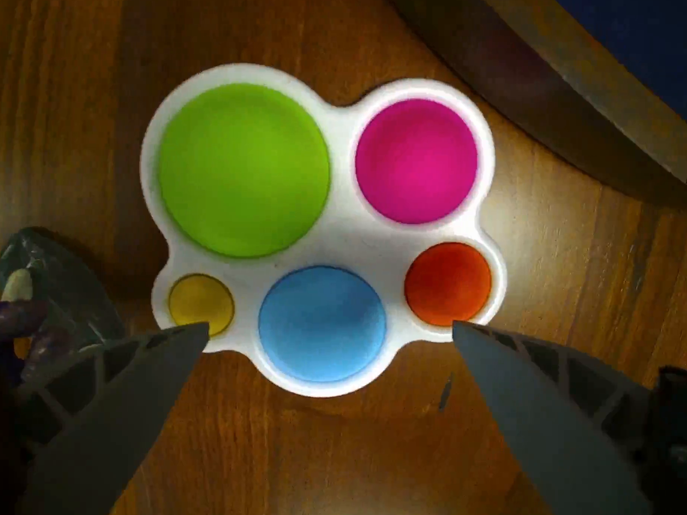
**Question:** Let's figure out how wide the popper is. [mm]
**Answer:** 115 millimeters.

